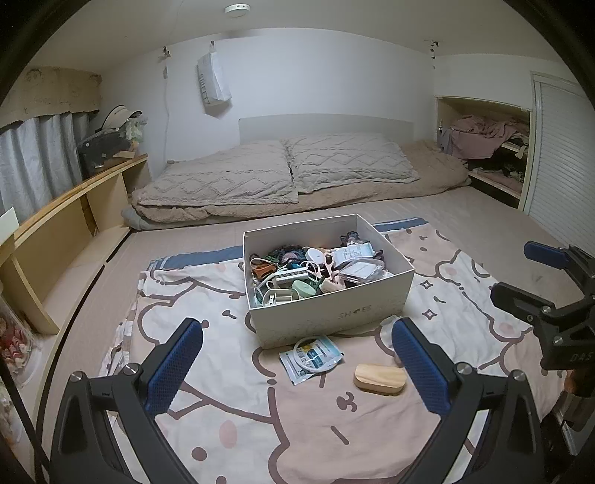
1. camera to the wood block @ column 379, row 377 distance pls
around 30.2 centimetres
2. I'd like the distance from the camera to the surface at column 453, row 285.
around 47.4 centimetres
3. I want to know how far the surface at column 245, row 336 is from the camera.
around 43.0 centimetres
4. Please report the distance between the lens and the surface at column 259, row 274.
around 53.5 centimetres
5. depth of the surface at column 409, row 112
around 121.0 centimetres
